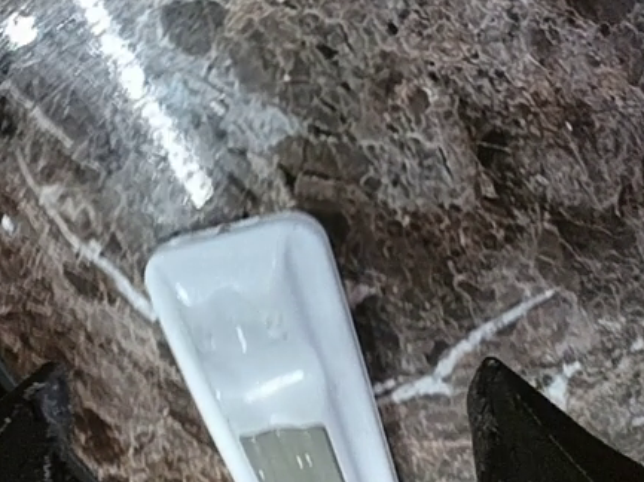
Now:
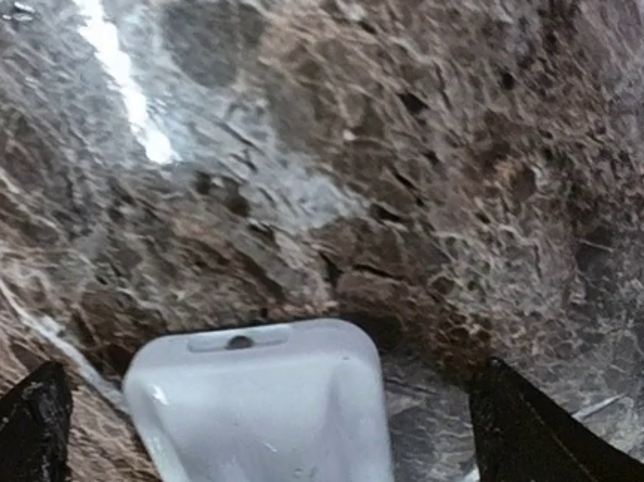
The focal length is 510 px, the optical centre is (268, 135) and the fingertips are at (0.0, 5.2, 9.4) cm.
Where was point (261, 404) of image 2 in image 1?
[238, 272]
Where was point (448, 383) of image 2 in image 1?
[395, 271]
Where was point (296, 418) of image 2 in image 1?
[264, 280]
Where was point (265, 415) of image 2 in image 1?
[241, 281]
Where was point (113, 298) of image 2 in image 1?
[139, 217]
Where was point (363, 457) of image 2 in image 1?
[321, 313]
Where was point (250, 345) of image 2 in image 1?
[229, 231]
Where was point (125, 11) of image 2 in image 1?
[138, 13]
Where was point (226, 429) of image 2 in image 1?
[215, 293]
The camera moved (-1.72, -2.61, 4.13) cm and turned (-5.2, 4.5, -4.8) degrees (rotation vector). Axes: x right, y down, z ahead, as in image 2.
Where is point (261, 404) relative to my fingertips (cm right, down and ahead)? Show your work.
In image 1: (238, 272)
Lens distortion: too large to triangulate
Estimated depth ≈ 7.7 cm
Right of the camera ≈ -0.1 cm
Down from the camera ≈ 4.5 cm
From the fingertips = (right, down, depth) − fingertips = (-0.1, 4.5, 7.7) − (0.0, 5.2, 9.4) = (-0.1, -0.7, -1.7) cm
Between the fingers? maybe
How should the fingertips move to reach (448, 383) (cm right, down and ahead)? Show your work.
In image 1: (395, 271)
Lens distortion: too large to triangulate
Estimated depth ≈ 9.5 cm
Right of the camera ≈ 3.8 cm
Down from the camera ≈ 5.3 cm
From the fingertips = (right, down, depth) − fingertips = (3.8, 5.3, 9.5) − (0.0, 5.2, 9.4) = (3.8, 0.1, 0.1) cm
Between the fingers? maybe
